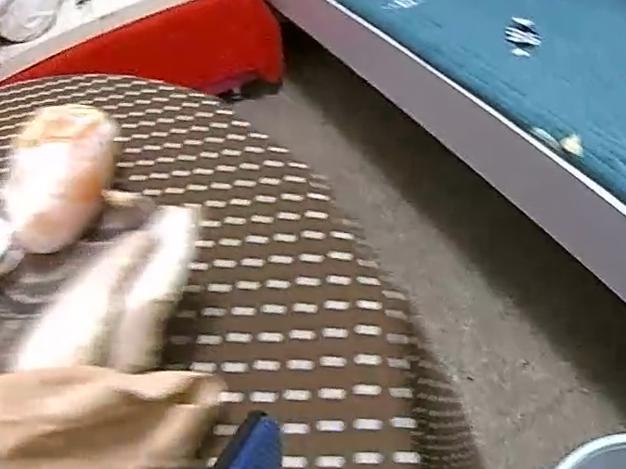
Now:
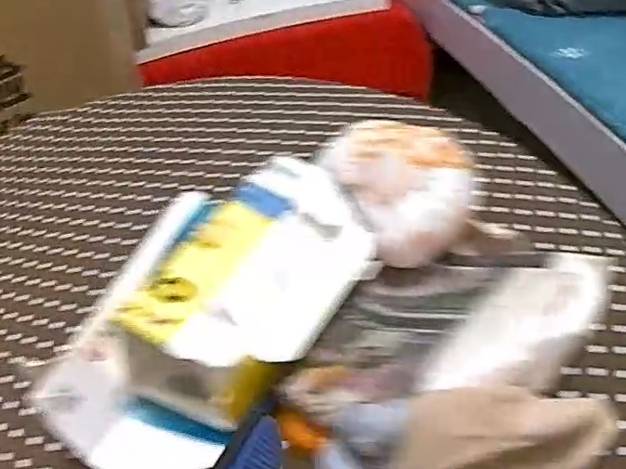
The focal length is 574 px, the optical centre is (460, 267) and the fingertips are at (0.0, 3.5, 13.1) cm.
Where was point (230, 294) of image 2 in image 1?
out of view
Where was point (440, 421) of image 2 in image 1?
out of view
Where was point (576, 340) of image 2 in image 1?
[159, 306]
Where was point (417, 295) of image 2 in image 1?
[55, 278]
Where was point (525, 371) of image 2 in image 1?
[98, 346]
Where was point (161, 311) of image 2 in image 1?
out of view
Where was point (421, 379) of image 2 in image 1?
[9, 365]
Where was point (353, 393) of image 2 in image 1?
out of view
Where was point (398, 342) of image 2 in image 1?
[16, 329]
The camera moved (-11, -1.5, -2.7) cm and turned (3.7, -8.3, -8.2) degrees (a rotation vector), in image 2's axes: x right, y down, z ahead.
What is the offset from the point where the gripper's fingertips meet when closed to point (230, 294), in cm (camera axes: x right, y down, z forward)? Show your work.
Same point in image 1: out of view, so can't triangulate
Depth by eye ≈ 16.5 cm
Right of the camera ≈ -7.0 cm
Down from the camera ≈ 0.8 cm
From the fingertips = (right, down, depth) - fingertips = (-7.0, 0.8, 16.5) - (0.0, 3.5, 13.1) = (-7.0, -2.7, 3.4) cm
Between the fingers? no
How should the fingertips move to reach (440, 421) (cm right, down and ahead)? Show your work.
Same point in image 1: out of view, so can't triangulate
Depth by eye ≈ 15.6 cm
Right of the camera = (x - centre x) · depth / focal length = (440 - 460) · 15.6 / 574 = -0.5 cm
Down from the camera = (y - centre y) · depth / focal length = (421 - 267) · 15.6 / 574 = 4.2 cm
From the fingertips = (right, down, depth) - fingertips = (-0.5, 4.2, 15.6) - (0.0, 3.5, 13.1) = (-0.5, 0.7, 2.5) cm
Between the fingers? no
